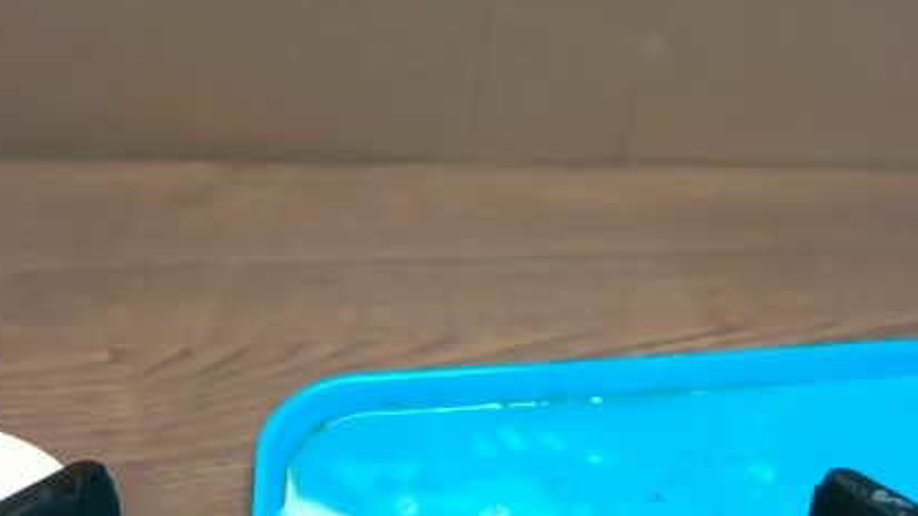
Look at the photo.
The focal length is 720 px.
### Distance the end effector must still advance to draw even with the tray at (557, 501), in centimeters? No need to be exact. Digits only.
16

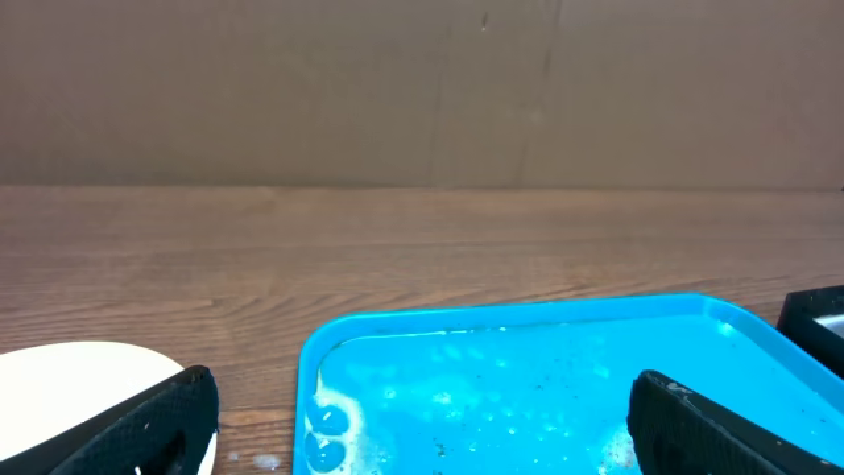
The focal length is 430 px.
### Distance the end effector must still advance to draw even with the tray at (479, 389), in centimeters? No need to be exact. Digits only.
16

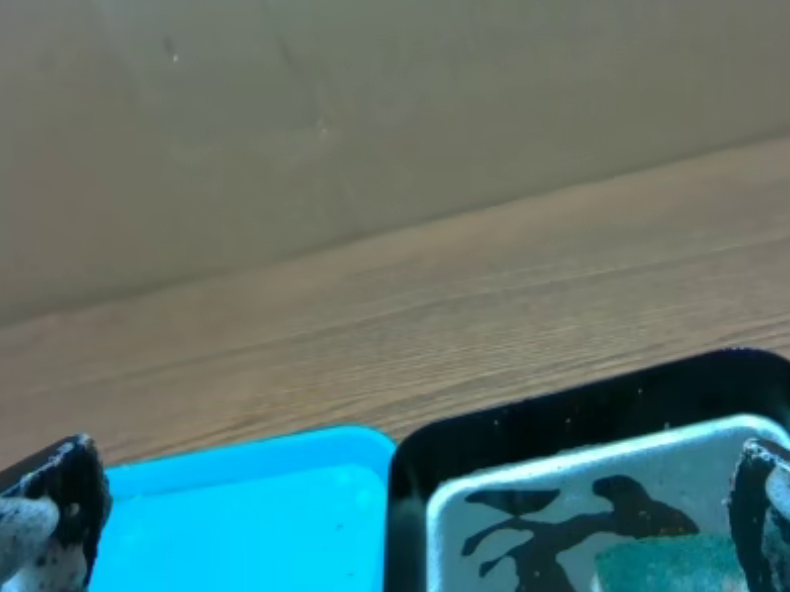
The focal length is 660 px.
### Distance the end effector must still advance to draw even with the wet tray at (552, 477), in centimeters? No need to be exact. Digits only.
17

